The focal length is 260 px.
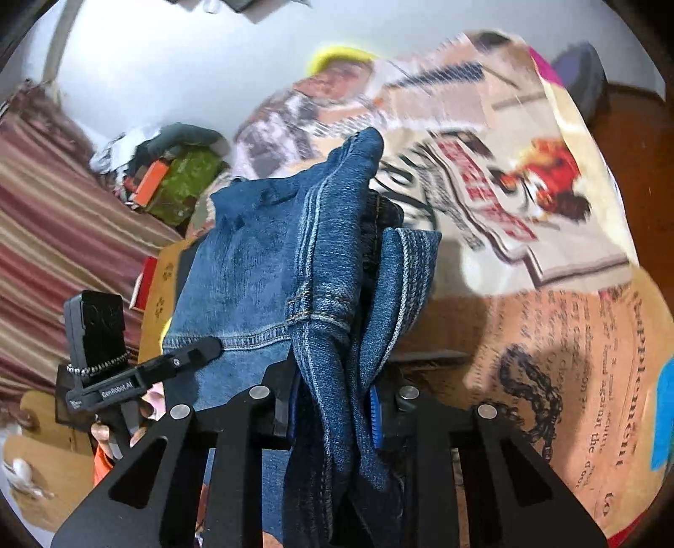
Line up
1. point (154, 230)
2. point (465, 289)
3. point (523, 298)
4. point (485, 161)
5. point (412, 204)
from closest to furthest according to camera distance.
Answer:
point (523, 298) < point (465, 289) < point (412, 204) < point (485, 161) < point (154, 230)

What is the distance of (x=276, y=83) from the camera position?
3.518ft

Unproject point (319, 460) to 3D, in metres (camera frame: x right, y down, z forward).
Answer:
(-0.003, 0.058, 0.070)

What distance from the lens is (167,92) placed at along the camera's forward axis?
1.045 meters

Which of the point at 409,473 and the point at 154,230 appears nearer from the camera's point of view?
the point at 409,473

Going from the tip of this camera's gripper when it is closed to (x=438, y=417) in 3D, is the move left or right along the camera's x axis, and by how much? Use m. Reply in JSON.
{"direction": "right", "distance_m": 0.030}

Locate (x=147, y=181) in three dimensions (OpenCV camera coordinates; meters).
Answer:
(-1.046, -0.566, 1.147)

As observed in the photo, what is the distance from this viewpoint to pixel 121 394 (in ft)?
0.483

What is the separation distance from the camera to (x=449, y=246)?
0.207m

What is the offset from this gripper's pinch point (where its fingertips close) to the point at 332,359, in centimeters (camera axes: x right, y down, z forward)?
(0.0, -1.1, -4.9)

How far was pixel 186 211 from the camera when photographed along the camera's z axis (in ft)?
4.869

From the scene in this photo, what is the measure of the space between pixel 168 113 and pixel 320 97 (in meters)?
1.426

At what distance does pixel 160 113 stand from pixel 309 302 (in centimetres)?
191.5

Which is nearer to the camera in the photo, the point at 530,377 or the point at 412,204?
the point at 530,377

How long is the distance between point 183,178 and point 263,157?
44.98 inches

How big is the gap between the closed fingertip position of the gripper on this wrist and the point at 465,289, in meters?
0.120

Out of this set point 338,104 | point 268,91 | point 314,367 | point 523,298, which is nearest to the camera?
point 314,367

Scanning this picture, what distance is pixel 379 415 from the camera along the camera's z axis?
0.069 metres

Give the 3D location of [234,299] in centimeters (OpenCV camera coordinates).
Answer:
(-6.6, 1.4, 17.3)

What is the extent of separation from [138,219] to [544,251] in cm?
201.4

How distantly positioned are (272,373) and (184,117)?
1842mm

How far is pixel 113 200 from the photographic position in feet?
4.166

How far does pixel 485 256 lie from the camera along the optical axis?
18.5 centimetres

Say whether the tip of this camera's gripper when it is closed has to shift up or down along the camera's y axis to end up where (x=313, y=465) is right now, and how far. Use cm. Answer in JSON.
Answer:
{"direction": "down", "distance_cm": 2.4}

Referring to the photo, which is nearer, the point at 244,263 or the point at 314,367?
the point at 314,367

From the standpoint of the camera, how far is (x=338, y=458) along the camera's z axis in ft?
0.227

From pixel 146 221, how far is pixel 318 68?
4.840 feet
